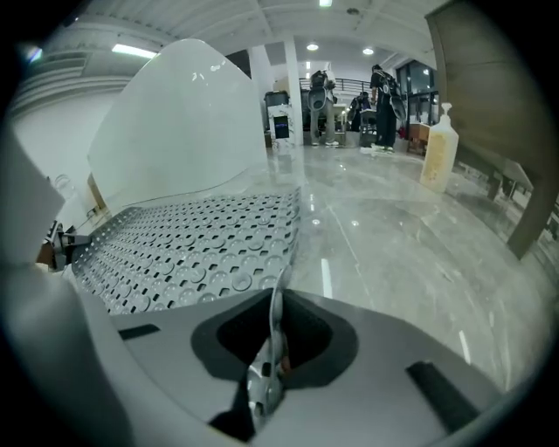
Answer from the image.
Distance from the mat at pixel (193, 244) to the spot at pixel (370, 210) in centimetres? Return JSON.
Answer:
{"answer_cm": 30.8}
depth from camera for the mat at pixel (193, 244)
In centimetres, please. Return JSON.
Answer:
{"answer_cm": 17.6}
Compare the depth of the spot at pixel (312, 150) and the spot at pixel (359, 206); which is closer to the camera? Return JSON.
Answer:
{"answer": "spot at pixel (359, 206)"}
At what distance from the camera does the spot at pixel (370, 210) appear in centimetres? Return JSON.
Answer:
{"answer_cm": 21.8}
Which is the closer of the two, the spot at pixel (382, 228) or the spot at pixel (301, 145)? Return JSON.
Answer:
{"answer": "spot at pixel (382, 228)"}
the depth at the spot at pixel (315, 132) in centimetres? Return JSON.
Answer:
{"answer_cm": 206.8}
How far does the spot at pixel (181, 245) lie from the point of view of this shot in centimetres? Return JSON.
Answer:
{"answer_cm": 17.6}
